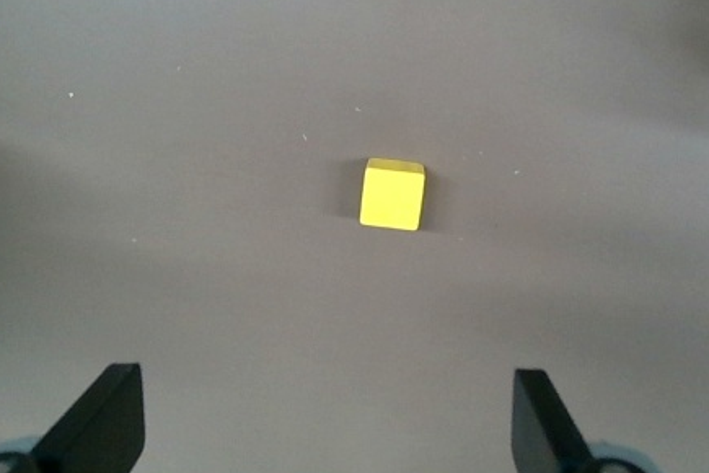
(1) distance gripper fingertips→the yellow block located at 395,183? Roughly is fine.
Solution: 14 in, roughly.
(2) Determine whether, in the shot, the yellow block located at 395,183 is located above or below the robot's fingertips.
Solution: In the shot, the yellow block located at 395,183 is above the robot's fingertips.
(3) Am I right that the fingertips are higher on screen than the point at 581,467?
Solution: Yes.
